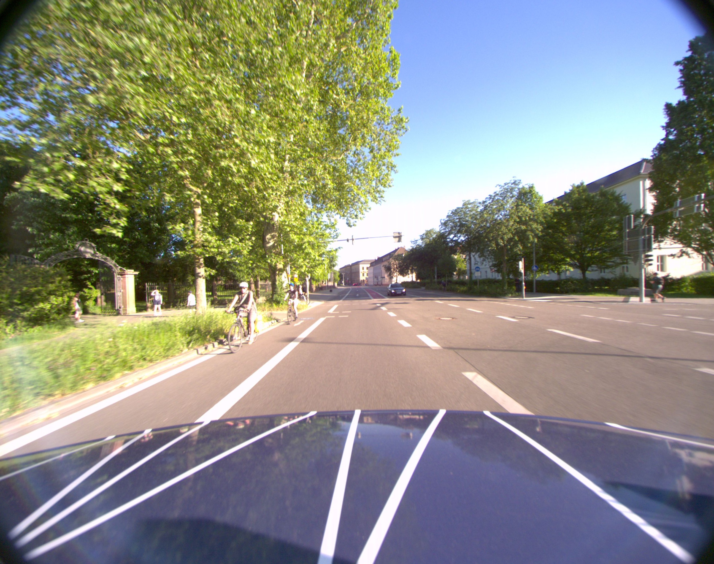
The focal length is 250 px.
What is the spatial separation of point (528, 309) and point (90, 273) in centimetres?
3480

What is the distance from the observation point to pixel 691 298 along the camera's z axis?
17253 millimetres

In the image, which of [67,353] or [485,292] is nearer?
[67,353]

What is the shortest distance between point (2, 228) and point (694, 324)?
46675 millimetres

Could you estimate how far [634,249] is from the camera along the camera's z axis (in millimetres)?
16663

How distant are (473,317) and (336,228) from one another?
484 inches

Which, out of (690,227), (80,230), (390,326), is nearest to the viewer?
(390,326)

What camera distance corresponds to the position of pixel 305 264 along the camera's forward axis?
691 inches

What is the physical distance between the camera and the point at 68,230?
71.5 ft

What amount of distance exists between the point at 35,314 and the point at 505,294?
30.3m

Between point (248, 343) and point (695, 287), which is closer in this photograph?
point (248, 343)

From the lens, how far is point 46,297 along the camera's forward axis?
37.8ft

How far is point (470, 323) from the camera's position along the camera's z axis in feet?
31.7

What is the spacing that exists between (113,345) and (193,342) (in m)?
1.65

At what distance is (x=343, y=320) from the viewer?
11.8 metres

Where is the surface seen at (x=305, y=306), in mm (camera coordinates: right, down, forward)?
(-3885, 1575, 18268)

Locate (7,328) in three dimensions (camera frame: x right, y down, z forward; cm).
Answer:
(-1514, 187, 1080)

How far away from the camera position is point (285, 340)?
8044 millimetres

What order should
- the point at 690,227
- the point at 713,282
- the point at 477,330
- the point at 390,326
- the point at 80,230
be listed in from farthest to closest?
the point at 80,230
the point at 690,227
the point at 713,282
the point at 390,326
the point at 477,330

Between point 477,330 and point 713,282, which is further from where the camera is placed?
point 713,282

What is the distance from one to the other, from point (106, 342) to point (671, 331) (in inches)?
598

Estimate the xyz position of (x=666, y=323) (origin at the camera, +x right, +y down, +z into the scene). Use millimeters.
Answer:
(11161, 1398, 9086)

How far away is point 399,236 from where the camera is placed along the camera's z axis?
21.3m
